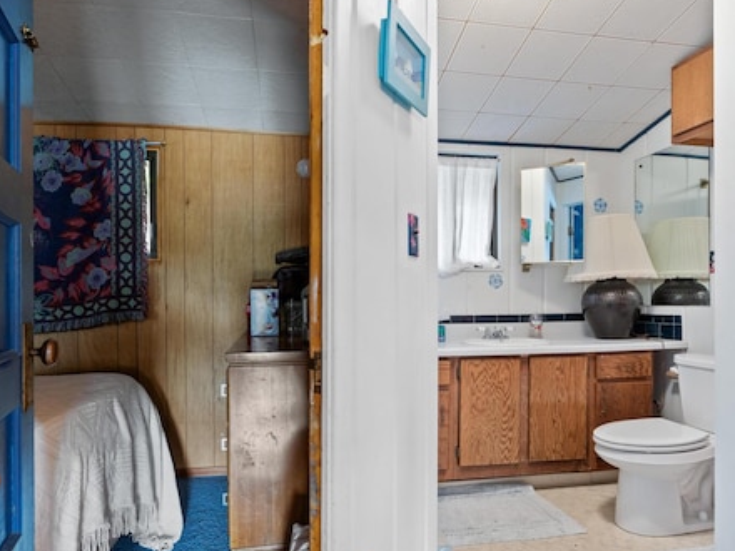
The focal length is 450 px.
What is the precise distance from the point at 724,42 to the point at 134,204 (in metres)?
2.80

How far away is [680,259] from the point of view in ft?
8.85

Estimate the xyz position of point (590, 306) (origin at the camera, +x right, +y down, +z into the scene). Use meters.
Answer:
(1.41, 0.20, 2.84)

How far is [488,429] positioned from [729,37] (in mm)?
1927

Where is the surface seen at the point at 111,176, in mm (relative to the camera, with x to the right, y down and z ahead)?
(-1491, -567, 2714)

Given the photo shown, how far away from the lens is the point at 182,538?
1.99 m

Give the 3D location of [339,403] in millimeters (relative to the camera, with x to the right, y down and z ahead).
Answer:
(-57, 272, 941)

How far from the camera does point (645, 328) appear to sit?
2.88 metres

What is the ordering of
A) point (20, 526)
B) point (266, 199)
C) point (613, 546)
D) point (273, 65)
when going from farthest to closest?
point (266, 199), point (273, 65), point (613, 546), point (20, 526)

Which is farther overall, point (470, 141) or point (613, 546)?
point (470, 141)

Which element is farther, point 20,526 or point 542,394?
point 542,394

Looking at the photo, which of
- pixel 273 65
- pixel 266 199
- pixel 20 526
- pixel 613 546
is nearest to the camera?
pixel 20 526

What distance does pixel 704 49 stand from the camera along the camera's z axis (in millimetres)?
2297

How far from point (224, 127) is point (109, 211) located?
84 centimetres

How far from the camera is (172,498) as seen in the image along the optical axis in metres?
1.95

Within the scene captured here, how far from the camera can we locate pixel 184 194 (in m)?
2.85

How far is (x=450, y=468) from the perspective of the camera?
2.41 metres

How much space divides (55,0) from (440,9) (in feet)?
5.18

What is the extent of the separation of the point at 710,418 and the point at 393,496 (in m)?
1.94

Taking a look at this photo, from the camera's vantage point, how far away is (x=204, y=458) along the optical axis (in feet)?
9.02

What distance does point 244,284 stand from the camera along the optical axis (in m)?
2.90

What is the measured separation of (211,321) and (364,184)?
211 cm
